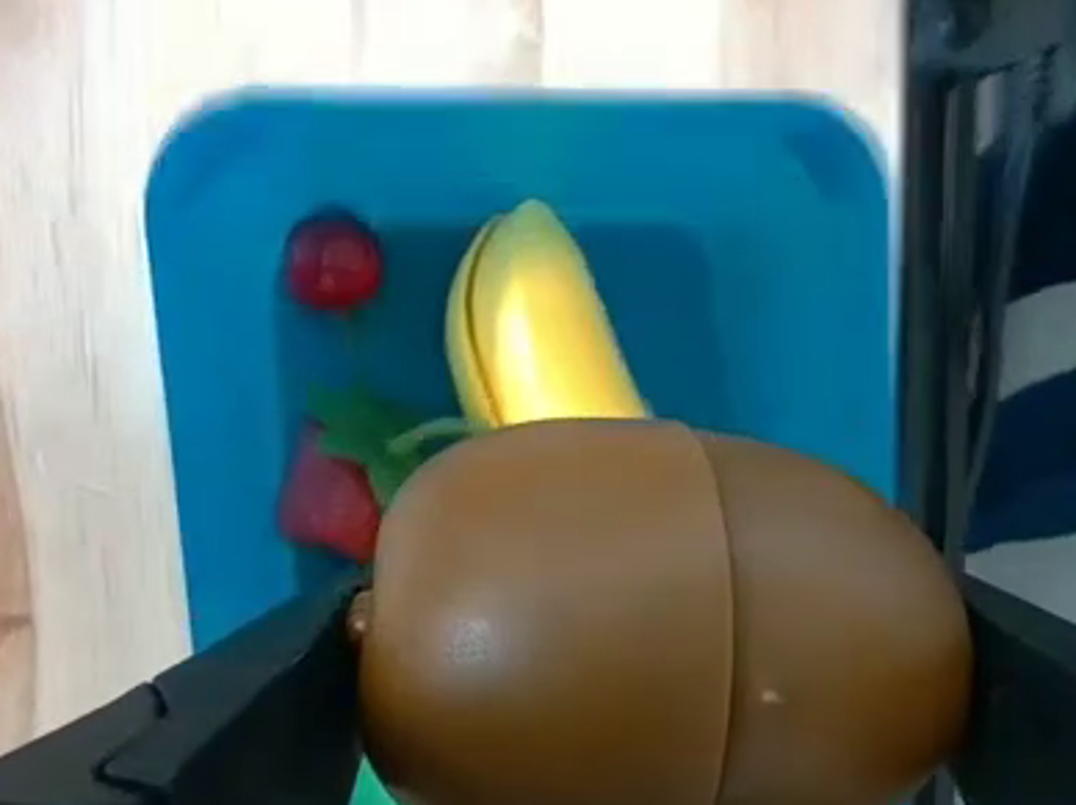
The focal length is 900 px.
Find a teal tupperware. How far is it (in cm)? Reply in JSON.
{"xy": [222, 319], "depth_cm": 16.4}
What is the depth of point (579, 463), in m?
0.088
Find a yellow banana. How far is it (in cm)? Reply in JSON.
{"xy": [538, 319], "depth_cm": 18.5}
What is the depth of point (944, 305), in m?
0.240
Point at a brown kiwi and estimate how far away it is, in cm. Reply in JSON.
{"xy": [662, 681], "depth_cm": 7.8}
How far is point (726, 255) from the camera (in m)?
0.211
